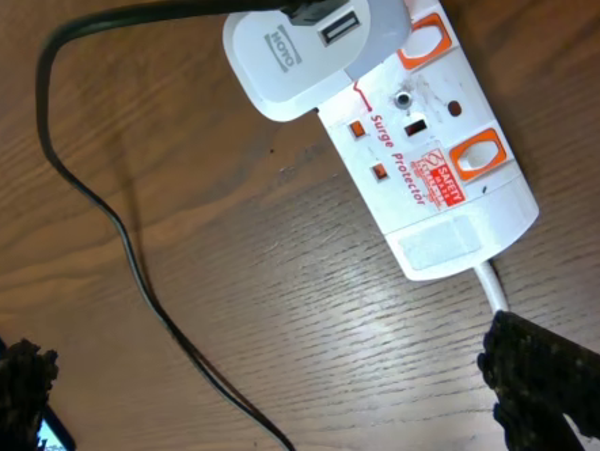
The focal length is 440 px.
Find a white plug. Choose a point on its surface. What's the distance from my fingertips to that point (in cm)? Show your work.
Where the fingertips would meet: at (246, 366), depth ≈ 9.5 cm
White plug: at (297, 63), depth ≈ 16.8 cm
Ahead = object depth - fingertip depth = 16.8 - 9.5 = 7.3 cm
Right of the fingertips ≈ 2.0 cm
Down from the fingertips ≈ -8.9 cm
Straight-line distance = √(ahead² + right² + down²) = √(7.3² + 2.0² + (-8.9)²) = 11.7 cm
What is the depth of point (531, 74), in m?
0.194
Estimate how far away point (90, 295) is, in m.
0.329
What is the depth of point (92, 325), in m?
0.339
